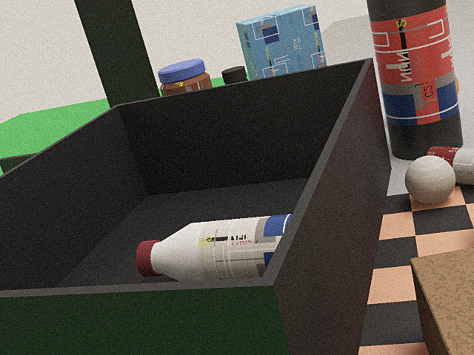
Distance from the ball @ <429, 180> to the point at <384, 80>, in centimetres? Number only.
15.4
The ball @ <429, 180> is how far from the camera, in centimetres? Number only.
49.4
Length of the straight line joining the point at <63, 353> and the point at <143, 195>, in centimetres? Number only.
43.2
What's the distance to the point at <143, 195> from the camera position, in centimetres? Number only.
70.8
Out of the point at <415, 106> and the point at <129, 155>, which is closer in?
point at <415, 106>
